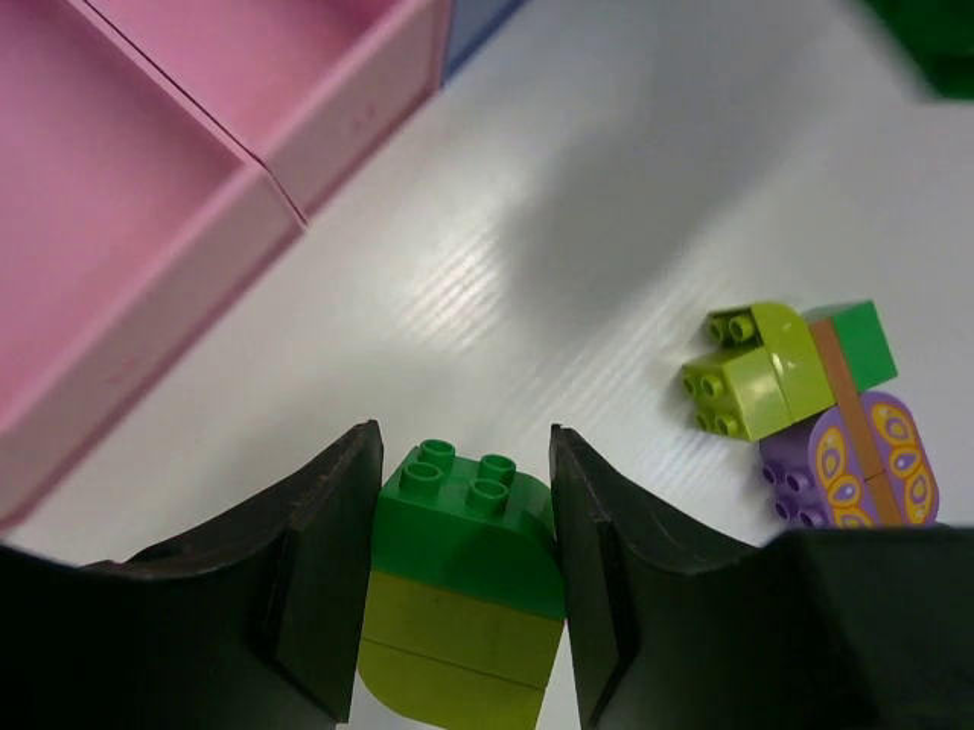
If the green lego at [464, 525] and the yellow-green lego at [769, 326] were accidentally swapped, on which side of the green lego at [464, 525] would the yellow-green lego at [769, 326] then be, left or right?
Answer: left
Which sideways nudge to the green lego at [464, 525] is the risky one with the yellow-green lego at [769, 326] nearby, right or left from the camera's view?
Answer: right
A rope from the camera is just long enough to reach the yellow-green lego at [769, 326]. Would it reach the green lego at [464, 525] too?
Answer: yes
